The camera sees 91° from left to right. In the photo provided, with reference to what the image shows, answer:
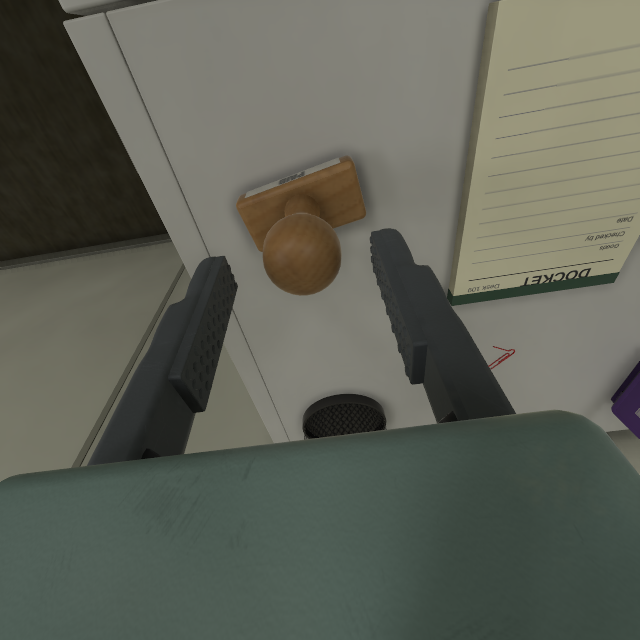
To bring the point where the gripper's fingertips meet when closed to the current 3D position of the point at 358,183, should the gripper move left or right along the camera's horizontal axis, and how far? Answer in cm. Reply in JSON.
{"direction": "right", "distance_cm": 2.7}

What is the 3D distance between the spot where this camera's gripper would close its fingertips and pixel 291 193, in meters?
0.04

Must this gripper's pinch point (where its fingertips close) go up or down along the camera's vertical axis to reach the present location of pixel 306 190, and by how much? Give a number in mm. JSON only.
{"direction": "up", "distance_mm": 34}

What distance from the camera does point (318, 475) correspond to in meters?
0.04

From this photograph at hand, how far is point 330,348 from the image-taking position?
0.25 metres

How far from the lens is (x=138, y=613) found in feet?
0.10

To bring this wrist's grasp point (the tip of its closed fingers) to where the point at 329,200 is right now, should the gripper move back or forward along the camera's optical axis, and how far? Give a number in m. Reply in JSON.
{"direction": "forward", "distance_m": 0.026}

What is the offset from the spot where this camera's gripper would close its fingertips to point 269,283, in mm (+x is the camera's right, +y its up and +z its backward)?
(-25, -5, -76)

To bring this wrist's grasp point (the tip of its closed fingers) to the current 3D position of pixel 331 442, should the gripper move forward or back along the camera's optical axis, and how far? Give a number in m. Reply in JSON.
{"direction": "back", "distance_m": 0.089}

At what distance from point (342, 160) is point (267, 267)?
0.07 metres

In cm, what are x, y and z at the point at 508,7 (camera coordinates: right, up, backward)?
(7.2, 11.9, -12.0)

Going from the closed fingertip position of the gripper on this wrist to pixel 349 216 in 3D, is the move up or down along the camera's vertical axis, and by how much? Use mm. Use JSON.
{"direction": "up", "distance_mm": 25}

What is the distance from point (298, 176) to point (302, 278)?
68mm

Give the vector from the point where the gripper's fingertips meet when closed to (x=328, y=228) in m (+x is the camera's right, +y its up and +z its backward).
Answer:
(0.011, 0.006, 0.013)

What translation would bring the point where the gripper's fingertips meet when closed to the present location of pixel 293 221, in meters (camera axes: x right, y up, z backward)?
(-0.002, 0.007, 0.016)

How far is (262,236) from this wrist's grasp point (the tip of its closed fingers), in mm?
46

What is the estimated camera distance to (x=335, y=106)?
146 millimetres

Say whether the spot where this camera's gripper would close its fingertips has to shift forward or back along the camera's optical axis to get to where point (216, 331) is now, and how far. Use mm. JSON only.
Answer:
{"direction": "back", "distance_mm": 30}

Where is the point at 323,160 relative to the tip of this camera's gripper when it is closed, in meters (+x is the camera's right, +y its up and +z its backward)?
(0.010, 0.052, -0.029)
